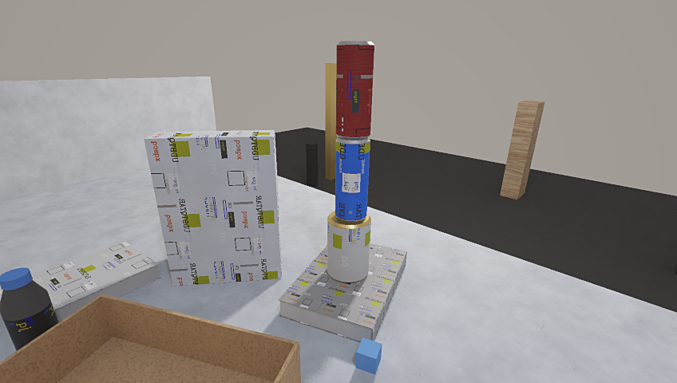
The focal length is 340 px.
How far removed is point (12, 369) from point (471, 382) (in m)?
0.540

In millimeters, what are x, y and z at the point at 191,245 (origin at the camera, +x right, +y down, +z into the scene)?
(-257, 94, 587)

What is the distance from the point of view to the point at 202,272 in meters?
0.609

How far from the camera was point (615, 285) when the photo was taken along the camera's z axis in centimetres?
197.9

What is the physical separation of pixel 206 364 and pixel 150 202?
0.667 m

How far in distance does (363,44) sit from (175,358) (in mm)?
497

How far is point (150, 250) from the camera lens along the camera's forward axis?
28.53 inches

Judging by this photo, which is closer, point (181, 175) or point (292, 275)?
point (181, 175)

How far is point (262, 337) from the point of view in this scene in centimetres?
40.6

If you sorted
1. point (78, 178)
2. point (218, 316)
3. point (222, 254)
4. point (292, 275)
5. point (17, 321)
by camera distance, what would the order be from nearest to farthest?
point (17, 321), point (218, 316), point (222, 254), point (292, 275), point (78, 178)

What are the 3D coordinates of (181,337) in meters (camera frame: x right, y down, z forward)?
(-0.210, 0.195, 0.450)

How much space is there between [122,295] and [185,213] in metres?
0.188

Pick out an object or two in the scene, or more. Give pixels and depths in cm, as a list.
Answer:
- box [217, 204]: 56.7 cm
- can [348, 249]: 54.5 cm
- book [343, 299]: 53.3 cm
- cube [368, 356]: 43.7 cm

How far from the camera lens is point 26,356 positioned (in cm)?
38.7

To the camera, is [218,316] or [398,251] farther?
[398,251]

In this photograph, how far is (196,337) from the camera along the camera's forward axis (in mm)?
441

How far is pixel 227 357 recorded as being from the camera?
1.433 ft

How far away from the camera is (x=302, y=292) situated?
54.9 centimetres
